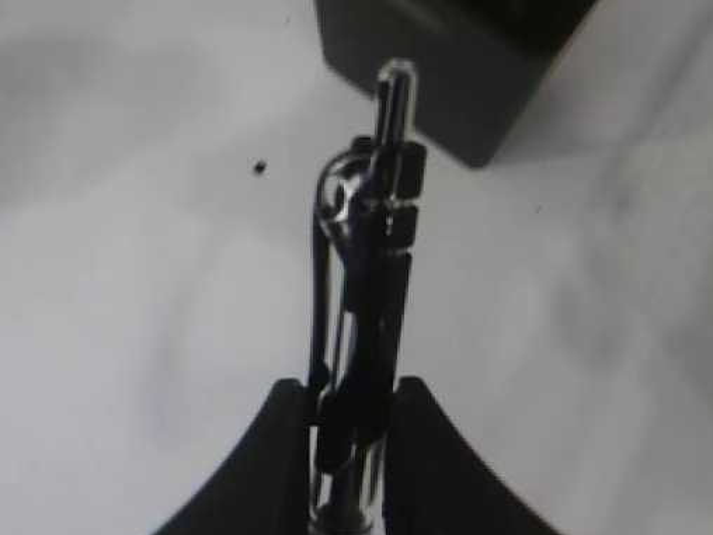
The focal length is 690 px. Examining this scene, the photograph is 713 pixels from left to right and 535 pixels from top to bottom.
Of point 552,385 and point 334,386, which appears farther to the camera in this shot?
point 552,385

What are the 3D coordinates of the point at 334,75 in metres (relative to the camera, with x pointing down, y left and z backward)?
(-0.073, 0.008, -0.262)

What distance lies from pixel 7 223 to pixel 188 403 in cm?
9.9

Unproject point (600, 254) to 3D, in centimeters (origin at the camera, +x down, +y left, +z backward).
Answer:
(-0.5, -8.8, -25.1)

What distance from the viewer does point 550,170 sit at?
10.04 inches

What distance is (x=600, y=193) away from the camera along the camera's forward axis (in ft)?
0.83

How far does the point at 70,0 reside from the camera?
0.892 feet

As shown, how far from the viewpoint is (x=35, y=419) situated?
0.834ft

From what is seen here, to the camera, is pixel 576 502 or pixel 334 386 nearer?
pixel 334 386

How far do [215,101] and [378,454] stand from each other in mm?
187

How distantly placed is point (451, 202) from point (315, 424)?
6.25 inches

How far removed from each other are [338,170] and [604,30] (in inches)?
7.90

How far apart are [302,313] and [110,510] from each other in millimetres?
97

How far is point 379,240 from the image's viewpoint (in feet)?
0.33

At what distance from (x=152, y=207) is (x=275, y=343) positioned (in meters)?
0.07

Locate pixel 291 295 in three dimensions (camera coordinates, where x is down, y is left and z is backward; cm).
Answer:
(1.0, 2.4, -25.5)

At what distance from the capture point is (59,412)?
0.833ft

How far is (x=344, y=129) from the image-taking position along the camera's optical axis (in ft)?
0.85

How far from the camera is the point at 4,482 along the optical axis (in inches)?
9.92

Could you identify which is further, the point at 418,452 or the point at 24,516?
the point at 24,516

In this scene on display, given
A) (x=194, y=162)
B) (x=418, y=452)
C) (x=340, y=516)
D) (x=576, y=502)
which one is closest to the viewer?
(x=418, y=452)

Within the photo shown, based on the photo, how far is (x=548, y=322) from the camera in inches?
9.80

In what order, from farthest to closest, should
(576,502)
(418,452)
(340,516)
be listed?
(576,502) → (340,516) → (418,452)
